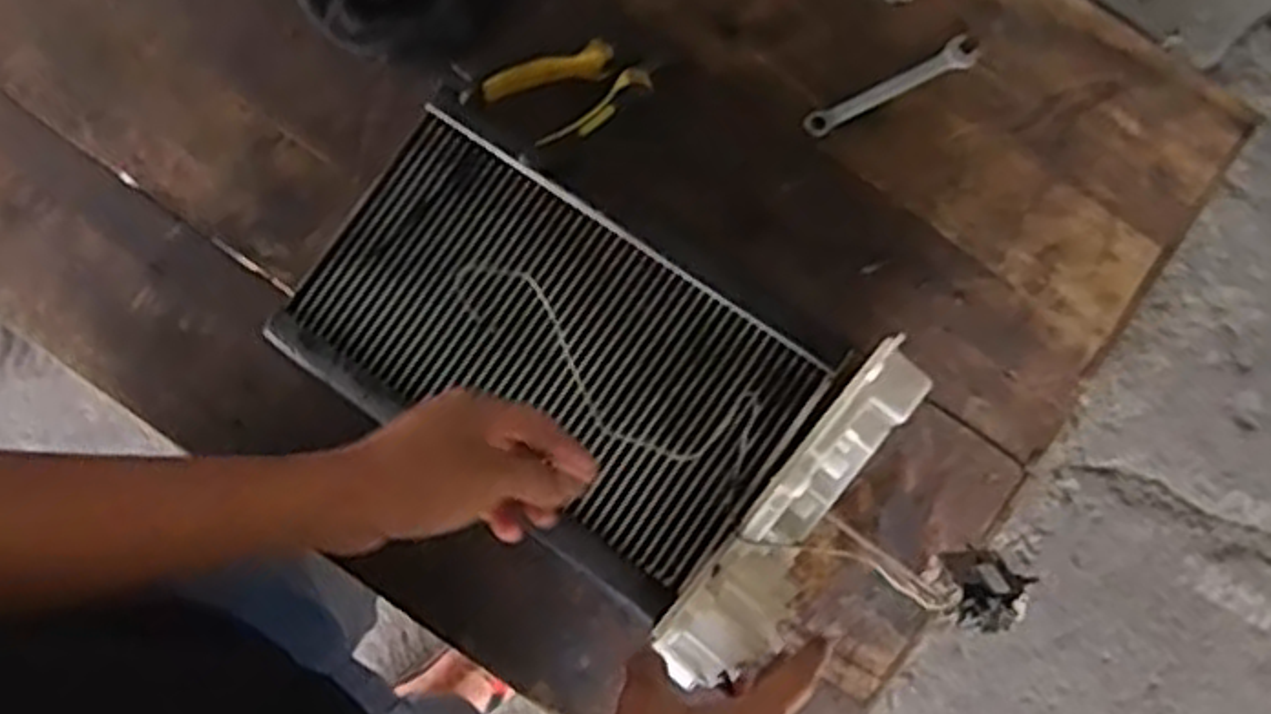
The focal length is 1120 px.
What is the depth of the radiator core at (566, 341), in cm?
65.8
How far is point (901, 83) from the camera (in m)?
0.76
